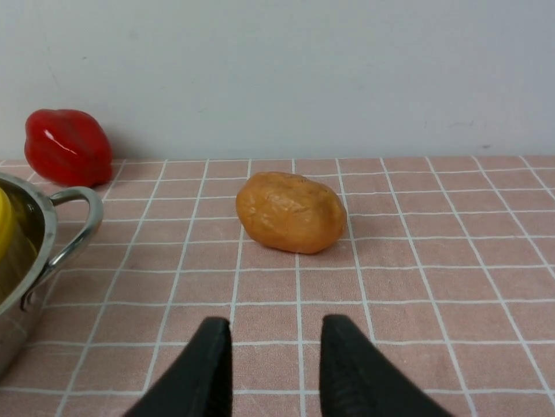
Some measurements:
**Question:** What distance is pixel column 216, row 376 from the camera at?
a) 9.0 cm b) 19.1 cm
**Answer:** a) 9.0 cm

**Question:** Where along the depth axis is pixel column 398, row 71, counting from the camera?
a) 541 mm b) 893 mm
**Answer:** a) 541 mm

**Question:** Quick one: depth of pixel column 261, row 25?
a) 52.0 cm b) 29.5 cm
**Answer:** a) 52.0 cm

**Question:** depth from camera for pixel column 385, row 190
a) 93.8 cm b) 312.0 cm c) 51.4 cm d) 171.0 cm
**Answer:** c) 51.4 cm

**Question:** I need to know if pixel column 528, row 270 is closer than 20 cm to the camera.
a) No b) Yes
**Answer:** a) No

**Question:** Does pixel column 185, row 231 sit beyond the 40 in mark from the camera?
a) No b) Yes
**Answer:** a) No

